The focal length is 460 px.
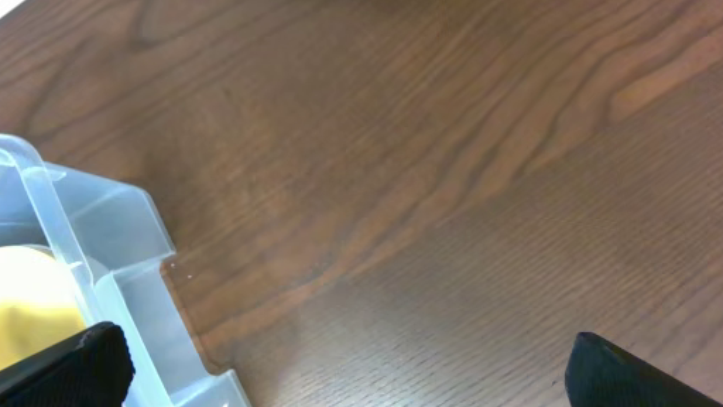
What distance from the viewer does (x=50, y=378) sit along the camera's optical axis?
0.066 meters

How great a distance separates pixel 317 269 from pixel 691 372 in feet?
0.883

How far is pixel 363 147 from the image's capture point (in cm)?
34.9

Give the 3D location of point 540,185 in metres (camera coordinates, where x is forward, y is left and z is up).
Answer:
(0.334, -0.128, 0.013)

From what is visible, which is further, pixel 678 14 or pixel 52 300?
pixel 678 14

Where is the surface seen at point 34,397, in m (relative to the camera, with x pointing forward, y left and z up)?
(0.062, 0.046, -0.027)

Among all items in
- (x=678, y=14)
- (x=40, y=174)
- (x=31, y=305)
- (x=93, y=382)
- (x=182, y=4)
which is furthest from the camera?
(x=182, y=4)

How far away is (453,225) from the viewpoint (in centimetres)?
34.0

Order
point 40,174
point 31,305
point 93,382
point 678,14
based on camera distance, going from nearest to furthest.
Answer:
point 93,382, point 40,174, point 31,305, point 678,14

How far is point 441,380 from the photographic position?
340 mm

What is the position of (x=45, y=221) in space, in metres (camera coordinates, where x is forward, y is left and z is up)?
(0.232, 0.166, -0.009)

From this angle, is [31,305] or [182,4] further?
[182,4]

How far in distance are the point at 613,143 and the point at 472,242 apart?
0.395ft

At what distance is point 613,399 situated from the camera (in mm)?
87

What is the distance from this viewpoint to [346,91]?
35.1 centimetres

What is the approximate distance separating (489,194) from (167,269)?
25.9 centimetres

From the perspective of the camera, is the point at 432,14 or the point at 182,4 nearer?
the point at 432,14

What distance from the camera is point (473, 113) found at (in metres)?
0.340

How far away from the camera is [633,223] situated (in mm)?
327

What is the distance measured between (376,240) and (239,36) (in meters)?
0.196

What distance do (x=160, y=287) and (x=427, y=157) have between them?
0.232 m

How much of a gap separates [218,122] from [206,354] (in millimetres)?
185

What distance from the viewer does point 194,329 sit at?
36.2cm
